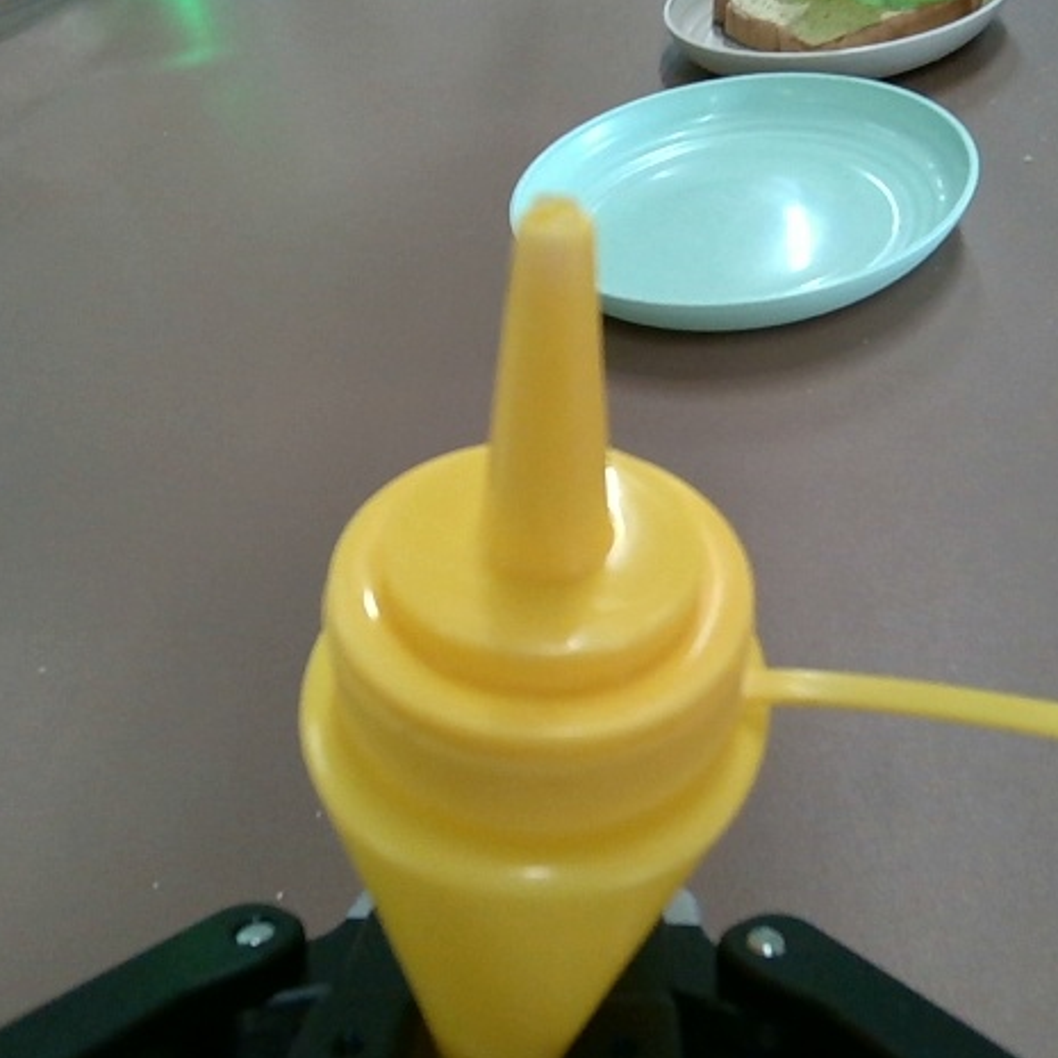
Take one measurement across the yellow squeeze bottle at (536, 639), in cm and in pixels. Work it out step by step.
True size: about 4.5 cm
Opposite edges: (303, 747), (739, 546)
Size in pixels = sqrt((739 - 303)^2 + (747 - 546)^2) = 480 px
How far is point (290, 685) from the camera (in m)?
0.268
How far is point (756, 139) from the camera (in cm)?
43.2
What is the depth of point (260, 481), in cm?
33.4
